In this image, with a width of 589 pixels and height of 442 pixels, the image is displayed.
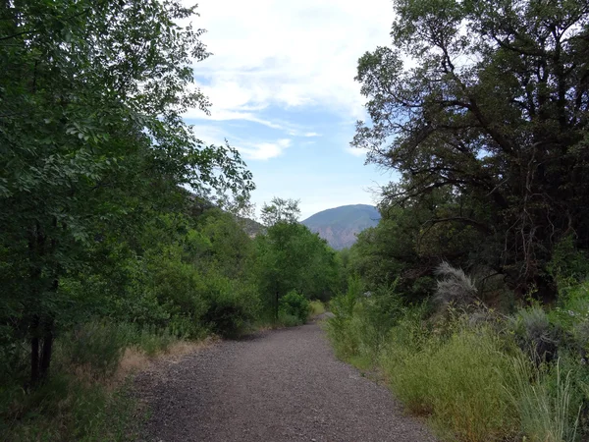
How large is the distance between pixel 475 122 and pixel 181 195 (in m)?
10.1

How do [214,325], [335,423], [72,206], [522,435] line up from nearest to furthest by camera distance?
[72,206], [522,435], [335,423], [214,325]

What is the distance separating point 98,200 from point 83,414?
2677mm

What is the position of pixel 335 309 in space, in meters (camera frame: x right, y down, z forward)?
(1.49, 3.25, 15.26)

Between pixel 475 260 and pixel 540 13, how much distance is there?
760 cm

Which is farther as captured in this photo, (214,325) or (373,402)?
(214,325)

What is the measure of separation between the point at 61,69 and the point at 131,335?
299 inches

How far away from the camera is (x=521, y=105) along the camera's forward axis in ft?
42.1

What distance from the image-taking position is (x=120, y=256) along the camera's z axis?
593 centimetres

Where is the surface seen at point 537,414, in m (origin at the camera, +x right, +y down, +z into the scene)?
(2.69, 2.13, 4.61)

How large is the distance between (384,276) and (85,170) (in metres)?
15.2

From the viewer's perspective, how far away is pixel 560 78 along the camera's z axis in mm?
11891

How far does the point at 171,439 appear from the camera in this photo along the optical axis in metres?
5.13

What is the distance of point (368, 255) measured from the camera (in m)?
18.6

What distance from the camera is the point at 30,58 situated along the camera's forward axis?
3725mm

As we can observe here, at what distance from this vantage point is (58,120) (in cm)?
381

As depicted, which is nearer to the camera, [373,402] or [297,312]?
[373,402]

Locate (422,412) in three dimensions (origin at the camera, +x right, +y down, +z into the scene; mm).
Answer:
(1889, 2815, 6148)

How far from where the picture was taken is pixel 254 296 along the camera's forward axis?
65.1 feet

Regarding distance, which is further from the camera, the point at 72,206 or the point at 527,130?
the point at 527,130

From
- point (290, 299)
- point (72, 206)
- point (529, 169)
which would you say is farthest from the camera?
point (290, 299)

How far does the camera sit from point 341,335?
13695 millimetres

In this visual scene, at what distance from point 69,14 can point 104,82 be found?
238 cm
